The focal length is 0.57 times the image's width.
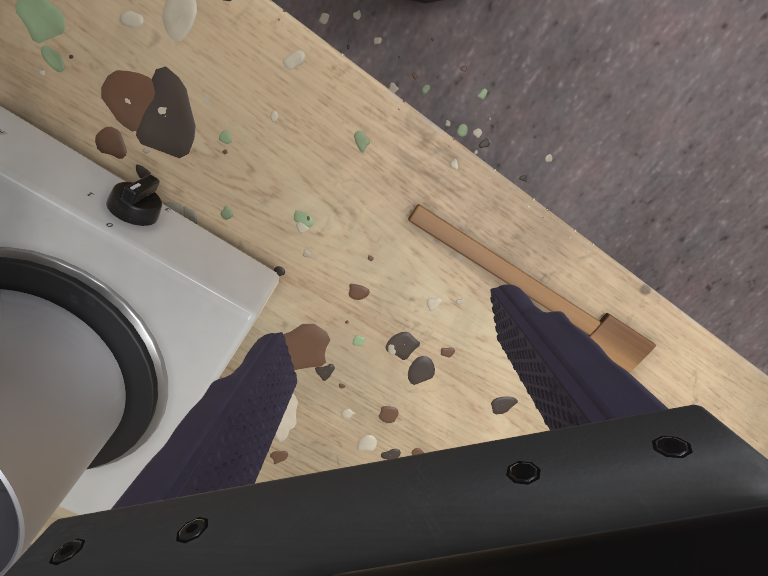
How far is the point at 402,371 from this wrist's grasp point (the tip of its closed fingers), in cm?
24.7

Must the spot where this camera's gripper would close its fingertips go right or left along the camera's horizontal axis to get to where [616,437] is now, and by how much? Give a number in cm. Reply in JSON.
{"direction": "right", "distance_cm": 3.2}

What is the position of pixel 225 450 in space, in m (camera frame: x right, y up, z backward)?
(-0.042, -0.043, -0.118)

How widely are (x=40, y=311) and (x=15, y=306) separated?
13 mm

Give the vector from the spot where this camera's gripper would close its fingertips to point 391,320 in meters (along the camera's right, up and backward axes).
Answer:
(0.004, -0.009, -0.219)

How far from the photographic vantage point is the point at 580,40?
110.0 centimetres

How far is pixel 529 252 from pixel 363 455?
0.264 meters

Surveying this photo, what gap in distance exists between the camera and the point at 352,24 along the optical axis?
1081mm

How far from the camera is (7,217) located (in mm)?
289

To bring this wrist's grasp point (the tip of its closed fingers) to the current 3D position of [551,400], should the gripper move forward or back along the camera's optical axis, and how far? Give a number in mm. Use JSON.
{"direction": "back", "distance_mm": 72}

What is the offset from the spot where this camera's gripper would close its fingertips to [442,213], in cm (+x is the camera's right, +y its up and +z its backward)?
(4.6, 8.2, -18.3)

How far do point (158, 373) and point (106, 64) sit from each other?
0.751 feet

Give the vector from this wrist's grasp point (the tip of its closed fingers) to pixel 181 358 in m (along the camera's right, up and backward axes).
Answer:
(-0.153, -0.032, -0.145)

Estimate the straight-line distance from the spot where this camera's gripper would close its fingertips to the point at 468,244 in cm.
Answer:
20.6

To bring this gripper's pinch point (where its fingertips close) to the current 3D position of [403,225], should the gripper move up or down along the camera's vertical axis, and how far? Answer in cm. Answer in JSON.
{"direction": "up", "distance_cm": 7.2}

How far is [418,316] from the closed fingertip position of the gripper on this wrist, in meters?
0.220

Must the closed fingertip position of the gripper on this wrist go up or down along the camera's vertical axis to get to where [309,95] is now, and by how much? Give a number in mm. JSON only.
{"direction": "up", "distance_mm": 164}

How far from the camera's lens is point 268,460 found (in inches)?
18.19

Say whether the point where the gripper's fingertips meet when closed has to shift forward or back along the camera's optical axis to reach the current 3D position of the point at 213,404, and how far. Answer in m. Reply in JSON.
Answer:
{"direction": "back", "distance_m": 0.054}

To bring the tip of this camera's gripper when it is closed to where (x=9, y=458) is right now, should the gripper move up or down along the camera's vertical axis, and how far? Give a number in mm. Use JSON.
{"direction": "down", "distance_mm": 64}
